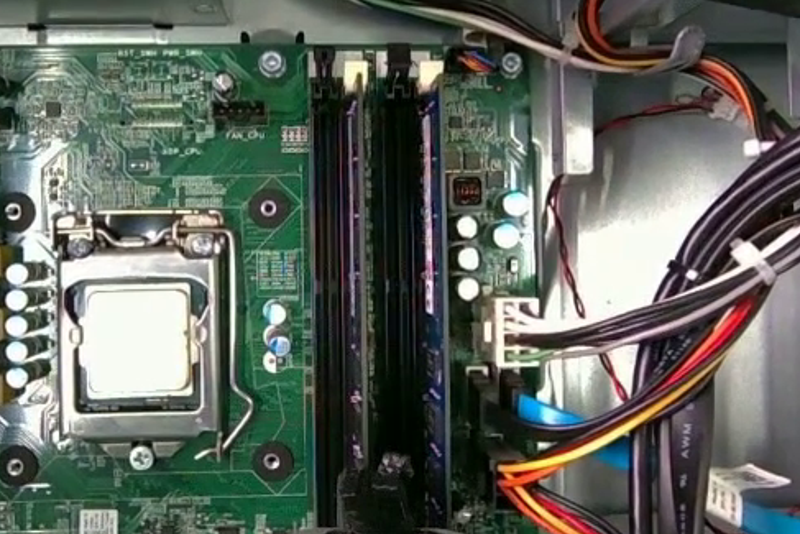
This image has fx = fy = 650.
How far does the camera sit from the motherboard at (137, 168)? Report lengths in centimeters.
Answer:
Maybe 19.3 cm.
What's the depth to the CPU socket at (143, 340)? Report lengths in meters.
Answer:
0.187 m.
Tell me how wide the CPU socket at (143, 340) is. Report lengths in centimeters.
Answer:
4.8 cm
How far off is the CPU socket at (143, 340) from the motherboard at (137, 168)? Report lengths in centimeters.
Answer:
About 5.1 cm.
